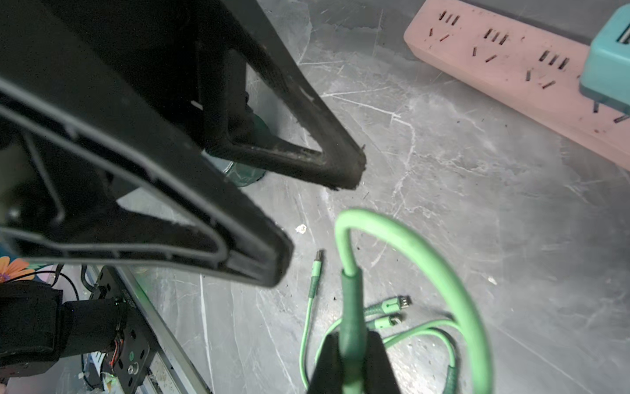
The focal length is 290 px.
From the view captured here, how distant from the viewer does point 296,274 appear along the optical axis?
0.302 metres

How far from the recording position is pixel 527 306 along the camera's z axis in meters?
0.182

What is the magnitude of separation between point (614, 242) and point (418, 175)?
0.129 meters

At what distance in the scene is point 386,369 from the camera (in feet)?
0.249

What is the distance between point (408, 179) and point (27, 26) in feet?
0.748

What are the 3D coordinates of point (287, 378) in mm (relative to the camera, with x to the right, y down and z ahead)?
(-23, 157, 287)

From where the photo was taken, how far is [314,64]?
339 mm

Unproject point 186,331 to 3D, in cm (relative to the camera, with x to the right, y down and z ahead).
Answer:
(-15.6, 15.4, 39.2)

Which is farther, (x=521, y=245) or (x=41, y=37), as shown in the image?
(x=521, y=245)

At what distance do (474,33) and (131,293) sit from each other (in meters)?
0.532

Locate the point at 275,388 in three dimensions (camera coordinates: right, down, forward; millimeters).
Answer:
(-35, 168, 293)

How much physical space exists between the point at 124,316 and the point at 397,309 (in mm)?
401

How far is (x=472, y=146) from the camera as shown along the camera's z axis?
21.7 cm

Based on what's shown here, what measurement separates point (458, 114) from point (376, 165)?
7.9 centimetres

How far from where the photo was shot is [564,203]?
177mm

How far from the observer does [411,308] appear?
22.8cm

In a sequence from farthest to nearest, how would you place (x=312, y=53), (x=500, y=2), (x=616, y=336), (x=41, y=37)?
(x=312, y=53), (x=500, y=2), (x=616, y=336), (x=41, y=37)

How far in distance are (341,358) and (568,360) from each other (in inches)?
6.83

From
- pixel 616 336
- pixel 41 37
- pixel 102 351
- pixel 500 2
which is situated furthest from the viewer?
pixel 102 351

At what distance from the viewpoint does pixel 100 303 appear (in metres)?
0.443

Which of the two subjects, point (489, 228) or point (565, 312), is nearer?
point (565, 312)

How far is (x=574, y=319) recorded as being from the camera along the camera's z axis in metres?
0.167

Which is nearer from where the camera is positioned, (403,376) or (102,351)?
(403,376)
